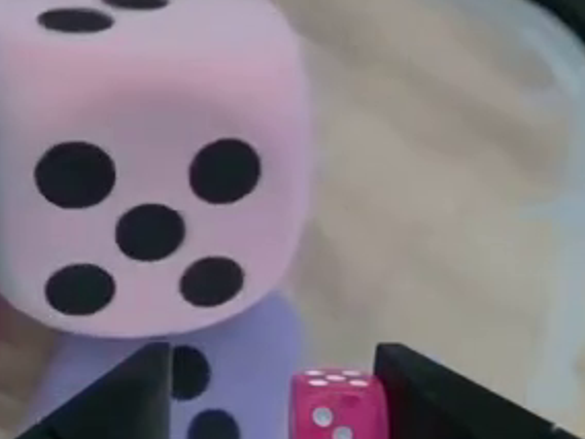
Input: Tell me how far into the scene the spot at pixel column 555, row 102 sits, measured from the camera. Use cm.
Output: around 41 cm
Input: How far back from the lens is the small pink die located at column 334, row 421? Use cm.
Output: around 10 cm
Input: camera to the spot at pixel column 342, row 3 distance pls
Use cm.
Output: around 37 cm
